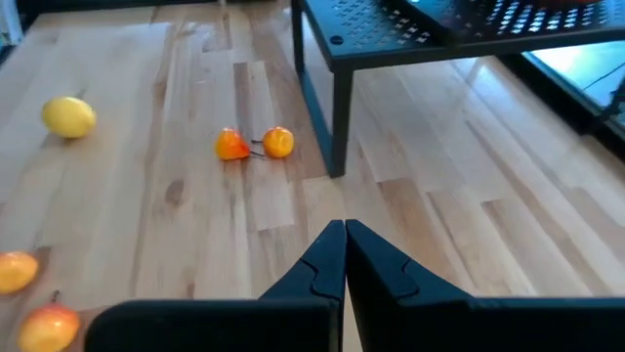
The depth at the surface at [256, 73] is four hundred thirty-eight millimetres.
Out of the surface at [321, 78] and the surface at [76, 284], the one further from the camera is the surface at [321, 78].
The distance separating the surface at [110, 265] and the surface at [256, 73] is roughly two hundred ninety-three millimetres.
Checking the surface at [427, 218] against the surface at [312, 83], the farther from the camera turns out to be the surface at [312, 83].
In camera coordinates, the surface at [469, 96] has a depth of four hundred thirteen millimetres.
In this image, the depth of the surface at [110, 265] is roughly two hundred fifty-eight millimetres.
